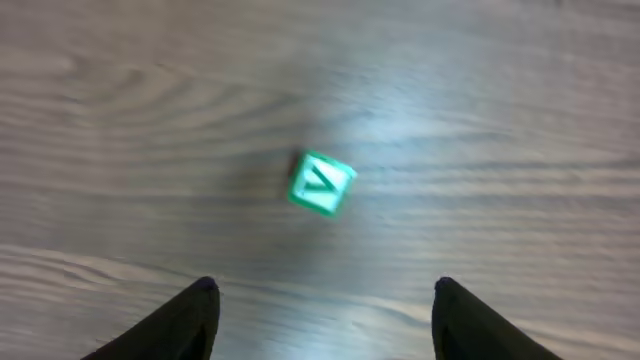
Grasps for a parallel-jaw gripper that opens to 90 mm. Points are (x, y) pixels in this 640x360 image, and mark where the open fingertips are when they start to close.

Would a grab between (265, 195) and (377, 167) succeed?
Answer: Yes

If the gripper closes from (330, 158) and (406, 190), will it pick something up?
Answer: No

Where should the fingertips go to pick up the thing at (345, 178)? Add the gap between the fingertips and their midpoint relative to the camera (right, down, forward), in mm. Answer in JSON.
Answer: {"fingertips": [[281, 163], [357, 197]], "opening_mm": 51, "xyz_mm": [-1, 0, 198]}

